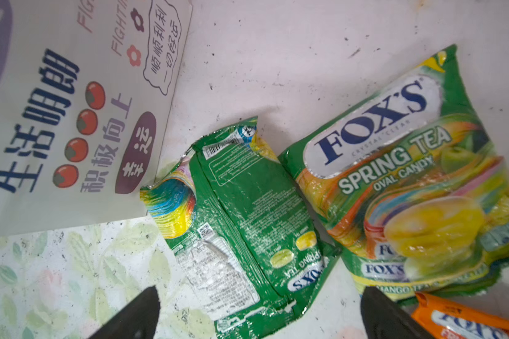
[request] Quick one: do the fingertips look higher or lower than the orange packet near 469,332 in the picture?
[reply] Higher.
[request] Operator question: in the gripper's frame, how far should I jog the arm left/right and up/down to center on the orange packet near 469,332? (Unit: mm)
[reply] Right by 130 mm, down by 50 mm.
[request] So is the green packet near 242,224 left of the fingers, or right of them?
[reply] Left.
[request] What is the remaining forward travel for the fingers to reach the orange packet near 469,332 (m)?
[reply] 0.014 m.
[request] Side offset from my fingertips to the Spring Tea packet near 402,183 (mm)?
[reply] Right by 89 mm.
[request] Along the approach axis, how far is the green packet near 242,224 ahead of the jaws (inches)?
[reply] 2.5 in.
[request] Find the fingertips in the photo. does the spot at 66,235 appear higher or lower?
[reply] Higher.
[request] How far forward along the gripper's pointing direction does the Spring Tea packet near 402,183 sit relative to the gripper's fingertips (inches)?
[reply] 2.1 in.
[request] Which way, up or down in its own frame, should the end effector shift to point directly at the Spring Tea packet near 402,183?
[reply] Up.
